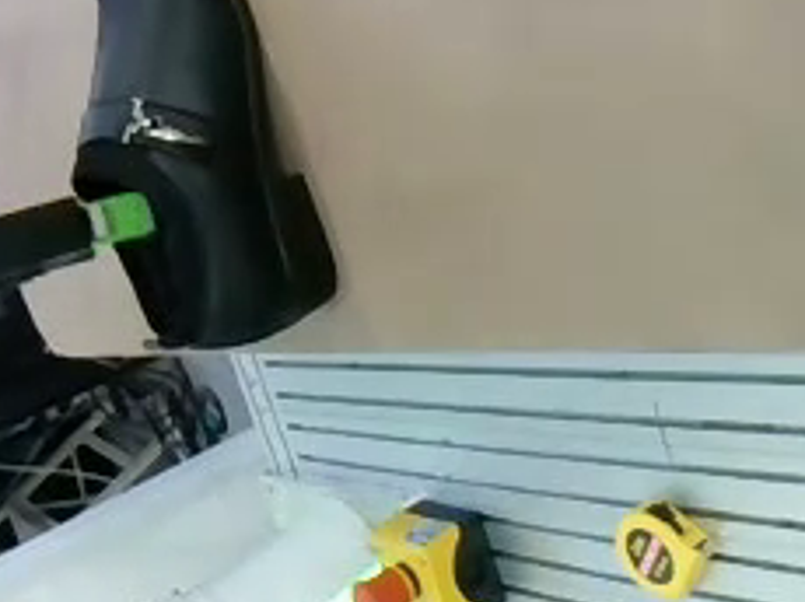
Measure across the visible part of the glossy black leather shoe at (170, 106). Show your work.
Actual size ≈ 10.3 cm
Edge pixels: (80, 137), (263, 76)
Size in pixels = √((263 − 80)² + (137 − 76)²) = 193 px
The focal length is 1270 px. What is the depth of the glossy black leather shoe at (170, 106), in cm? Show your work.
Distance = focal length × actual size / size in pixels = 1270 × 10.3 / 193 = 67.8 cm
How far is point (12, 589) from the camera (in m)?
1.97
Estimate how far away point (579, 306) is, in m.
0.55
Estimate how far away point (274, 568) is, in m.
1.01
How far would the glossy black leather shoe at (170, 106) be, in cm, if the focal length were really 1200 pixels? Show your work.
Distance = focal length × actual size / size in pixels = 1200 × 10.3 / 193 = 64.0 cm
